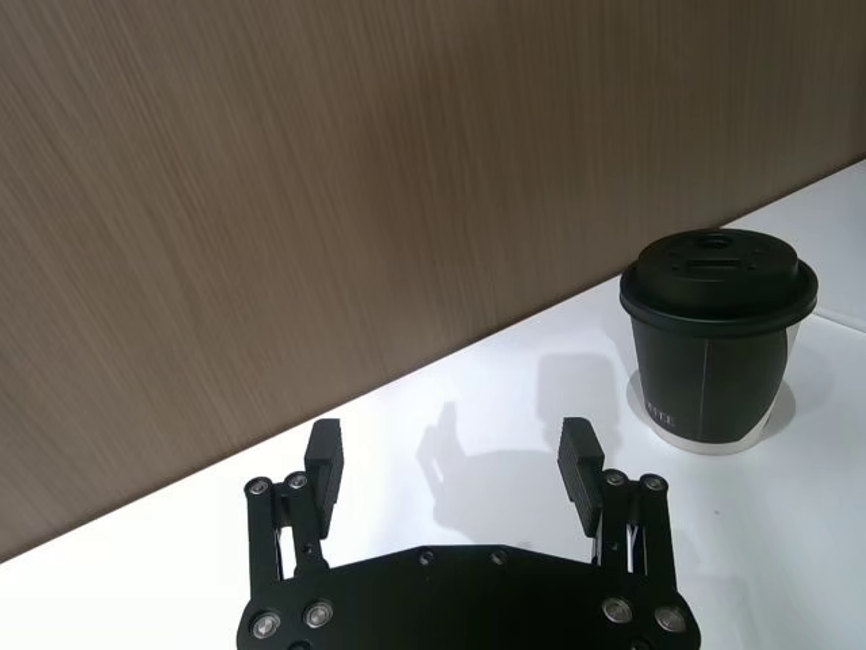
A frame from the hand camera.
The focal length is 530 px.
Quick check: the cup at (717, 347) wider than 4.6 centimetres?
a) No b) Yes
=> b)
